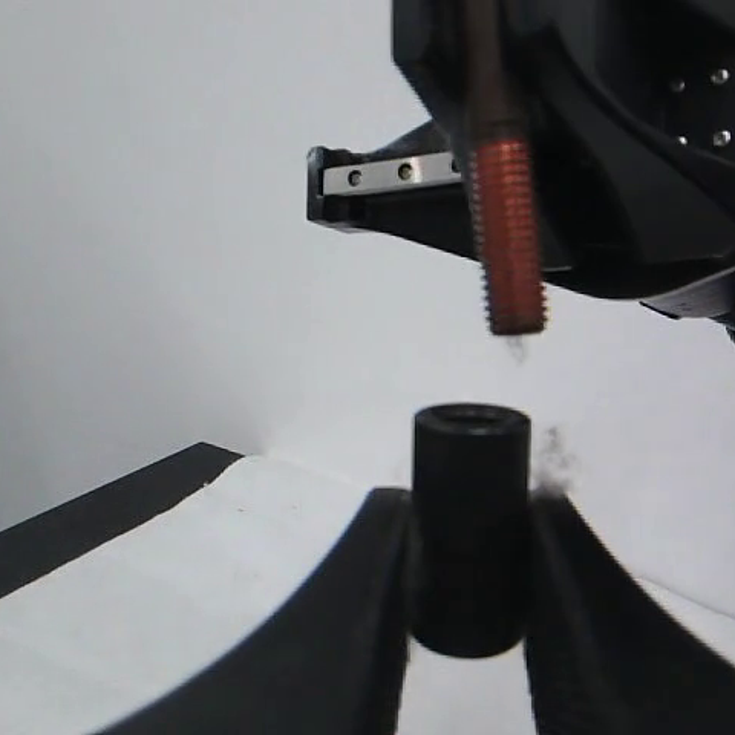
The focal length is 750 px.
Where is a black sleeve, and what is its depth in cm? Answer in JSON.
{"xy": [472, 529], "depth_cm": 10.3}
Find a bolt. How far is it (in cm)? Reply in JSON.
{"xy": [503, 230], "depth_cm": 11.2}
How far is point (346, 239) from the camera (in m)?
0.72
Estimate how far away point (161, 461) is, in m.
0.82
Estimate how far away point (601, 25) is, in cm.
10.7
